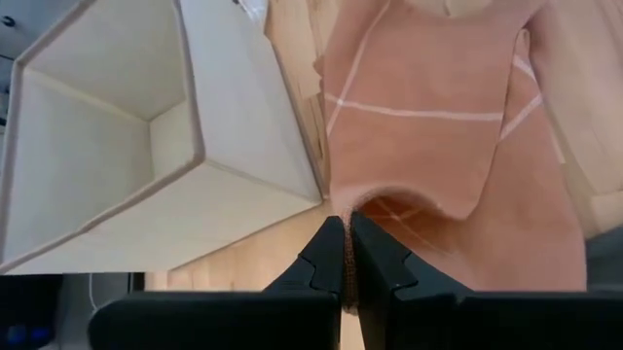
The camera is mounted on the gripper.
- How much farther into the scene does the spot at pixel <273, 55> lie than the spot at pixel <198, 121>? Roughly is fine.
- Around 24 cm
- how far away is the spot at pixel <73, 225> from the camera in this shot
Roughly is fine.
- Around 38 cm
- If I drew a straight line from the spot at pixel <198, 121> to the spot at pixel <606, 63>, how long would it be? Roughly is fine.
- Around 37 cm
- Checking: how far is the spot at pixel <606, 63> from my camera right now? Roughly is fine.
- Around 30 cm
